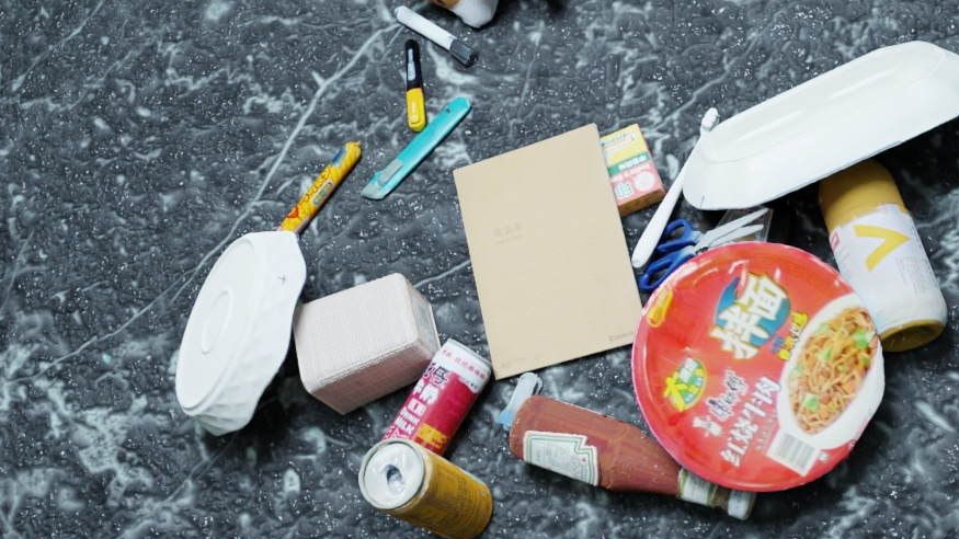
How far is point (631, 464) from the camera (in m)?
0.797
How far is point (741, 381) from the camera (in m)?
0.767
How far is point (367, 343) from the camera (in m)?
0.894
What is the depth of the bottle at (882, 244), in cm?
83.3
